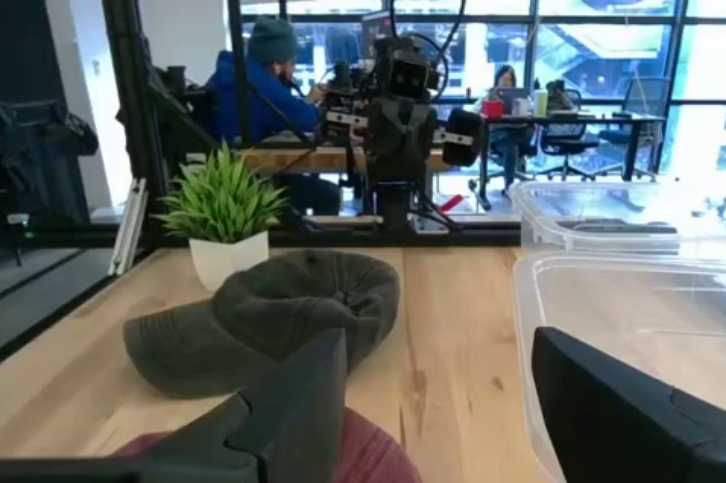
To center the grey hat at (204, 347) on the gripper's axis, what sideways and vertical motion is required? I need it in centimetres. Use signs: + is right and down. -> -17.8, 14.5
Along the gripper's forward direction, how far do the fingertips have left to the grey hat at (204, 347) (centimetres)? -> 26.6
